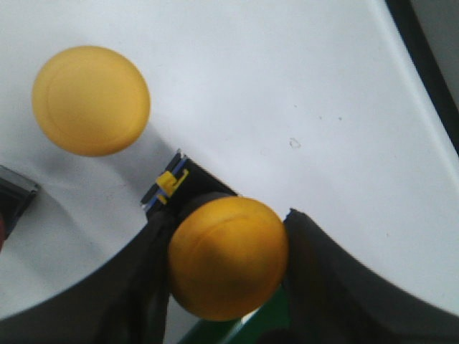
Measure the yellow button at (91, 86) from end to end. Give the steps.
True span: about 3.8 cm
Endpoints: (91, 46), (91, 155)
Apparent span = 155 - 46 = 109 px
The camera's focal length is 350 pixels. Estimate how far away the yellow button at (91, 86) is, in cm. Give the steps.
Distance = focal length * true span / apparent span = 350 * 3.8 / 109 = 12.2 cm
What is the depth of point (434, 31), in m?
0.248
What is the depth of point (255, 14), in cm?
21.8
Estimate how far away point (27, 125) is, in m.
0.180
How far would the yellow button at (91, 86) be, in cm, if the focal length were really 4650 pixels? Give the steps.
Distance = focal length * true span / apparent span = 4650 * 3.8 / 109 = 162.1 cm
